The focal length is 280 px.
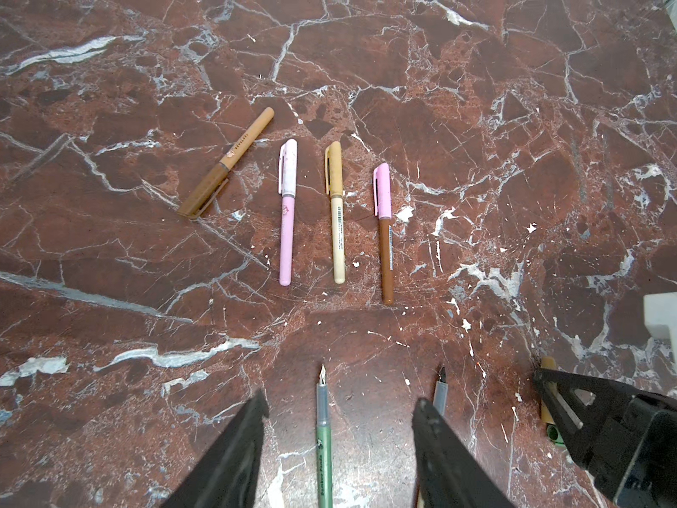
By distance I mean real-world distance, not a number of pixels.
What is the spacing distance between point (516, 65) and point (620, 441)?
1.380ft

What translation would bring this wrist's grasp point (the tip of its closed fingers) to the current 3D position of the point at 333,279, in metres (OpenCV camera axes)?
(-0.004, -0.027, 0.184)

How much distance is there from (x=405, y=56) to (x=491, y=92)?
0.124 meters

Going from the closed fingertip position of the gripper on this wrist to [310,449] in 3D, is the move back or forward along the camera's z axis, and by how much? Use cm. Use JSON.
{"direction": "forward", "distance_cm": 14.7}

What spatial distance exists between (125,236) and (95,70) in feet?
0.554

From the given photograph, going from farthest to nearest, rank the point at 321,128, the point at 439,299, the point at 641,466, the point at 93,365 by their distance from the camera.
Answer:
the point at 321,128, the point at 439,299, the point at 93,365, the point at 641,466

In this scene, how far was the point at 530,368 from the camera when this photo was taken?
0.965ft

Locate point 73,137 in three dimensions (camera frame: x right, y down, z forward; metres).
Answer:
(-0.247, -0.102, 0.265)

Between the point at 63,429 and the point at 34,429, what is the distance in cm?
1.9

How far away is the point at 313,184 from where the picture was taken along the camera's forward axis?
0.298 metres

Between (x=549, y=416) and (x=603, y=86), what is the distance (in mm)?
445

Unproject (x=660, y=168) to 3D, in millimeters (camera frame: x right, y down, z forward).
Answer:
(453, -113, 401)

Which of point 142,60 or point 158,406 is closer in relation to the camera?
point 158,406

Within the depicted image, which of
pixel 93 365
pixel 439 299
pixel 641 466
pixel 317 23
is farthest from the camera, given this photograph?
pixel 317 23

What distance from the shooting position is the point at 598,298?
0.330 m

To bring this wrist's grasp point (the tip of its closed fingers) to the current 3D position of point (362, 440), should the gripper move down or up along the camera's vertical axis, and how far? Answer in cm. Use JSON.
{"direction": "down", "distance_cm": 10.1}

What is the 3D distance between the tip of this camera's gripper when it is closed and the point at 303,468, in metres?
0.185

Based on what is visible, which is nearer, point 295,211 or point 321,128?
point 295,211

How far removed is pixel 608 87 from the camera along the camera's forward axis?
0.422 metres

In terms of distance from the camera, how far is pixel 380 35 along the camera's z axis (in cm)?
36.3

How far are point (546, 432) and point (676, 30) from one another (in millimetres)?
679

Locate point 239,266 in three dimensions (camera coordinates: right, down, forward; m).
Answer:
(-0.092, 0.011, 0.265)

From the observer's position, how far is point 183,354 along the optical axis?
0.240 m

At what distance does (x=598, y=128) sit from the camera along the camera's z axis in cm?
39.7

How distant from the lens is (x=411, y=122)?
0.340m

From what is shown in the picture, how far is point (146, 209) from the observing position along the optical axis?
10.29 inches
